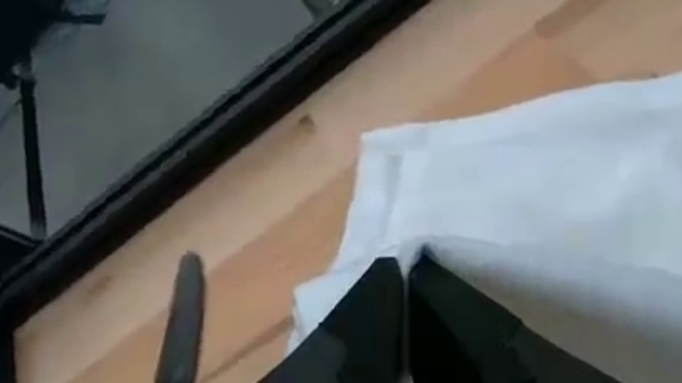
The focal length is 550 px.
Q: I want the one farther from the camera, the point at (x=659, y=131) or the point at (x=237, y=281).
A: The point at (x=237, y=281), I'd say.
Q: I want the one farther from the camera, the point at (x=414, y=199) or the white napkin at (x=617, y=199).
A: The point at (x=414, y=199), I'd say.
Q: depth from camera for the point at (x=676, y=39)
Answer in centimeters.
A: About 20.0 centimeters.
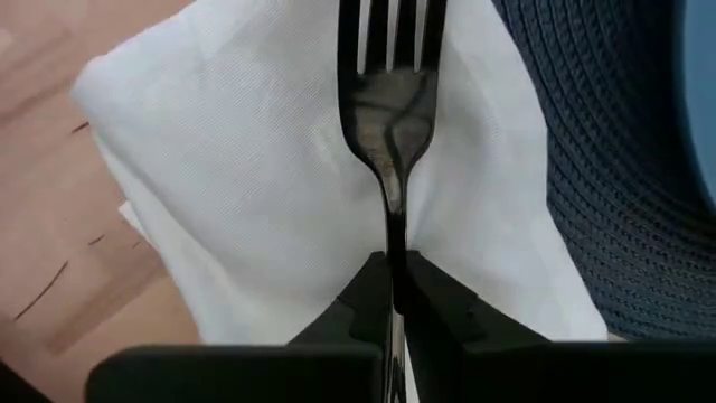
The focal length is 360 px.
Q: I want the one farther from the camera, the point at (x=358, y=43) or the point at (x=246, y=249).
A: The point at (x=246, y=249), I'd say.
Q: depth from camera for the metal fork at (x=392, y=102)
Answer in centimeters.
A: About 10.9 centimeters.
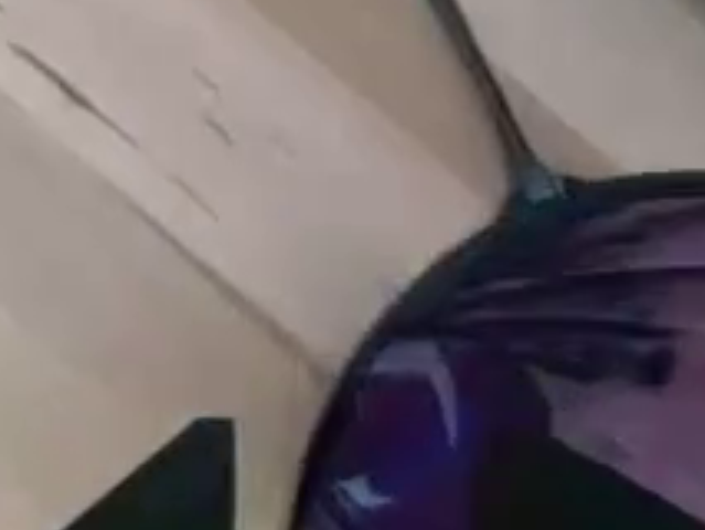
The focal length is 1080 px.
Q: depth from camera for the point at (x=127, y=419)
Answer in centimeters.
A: About 26.6 centimeters.
